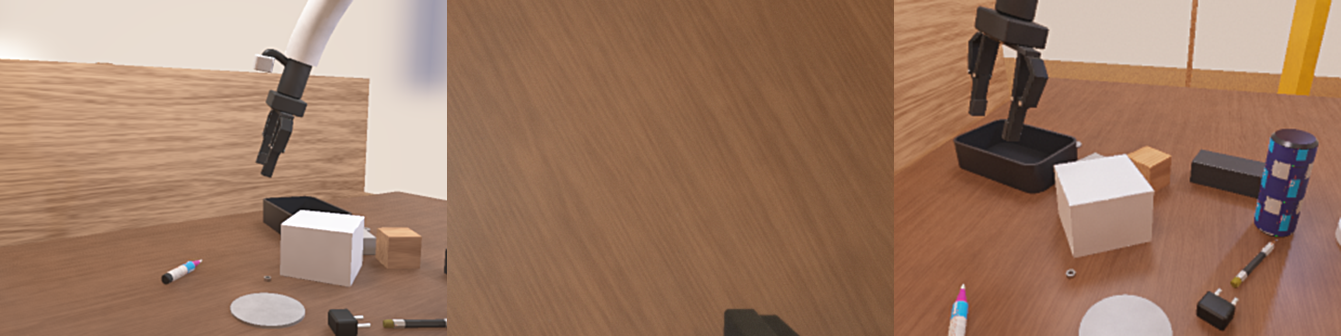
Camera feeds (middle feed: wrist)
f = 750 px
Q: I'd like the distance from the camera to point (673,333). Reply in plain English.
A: It's about 30.5 centimeters away.
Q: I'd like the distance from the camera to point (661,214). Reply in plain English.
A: It's about 31.4 centimeters away.
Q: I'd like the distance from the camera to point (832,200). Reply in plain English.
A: It's about 33.6 centimeters away.
